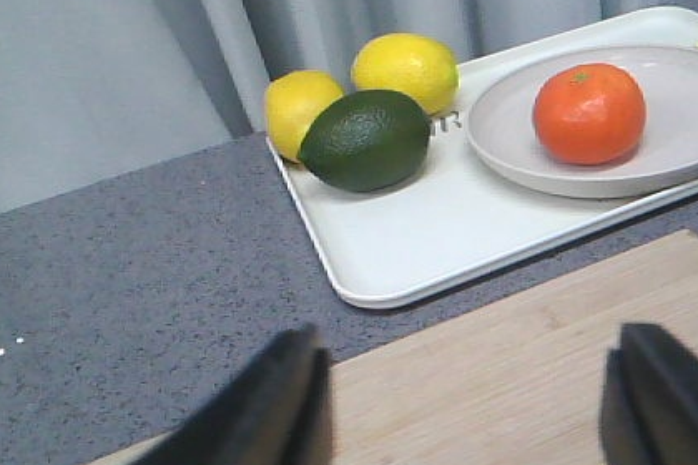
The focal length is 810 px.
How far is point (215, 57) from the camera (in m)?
0.643
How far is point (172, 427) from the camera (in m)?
0.394
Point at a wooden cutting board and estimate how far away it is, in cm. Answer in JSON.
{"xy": [564, 442], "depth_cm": 33.5}
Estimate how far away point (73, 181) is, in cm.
62.2
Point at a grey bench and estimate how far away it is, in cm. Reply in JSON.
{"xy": [100, 276], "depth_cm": 51.4}
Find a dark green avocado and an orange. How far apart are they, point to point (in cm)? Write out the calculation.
Dark green avocado: pixel (366, 140), depth ≈ 50.9 cm
Orange: pixel (589, 113), depth ≈ 49.3 cm
Gap in the image plane ≈ 13.8 cm
Depth gap = 50.9 - 49.3 = 1.6 cm
Distance = √(gap in the image plane² + depth gap²) = √(13.8² + 1.6²) = 13.9 cm
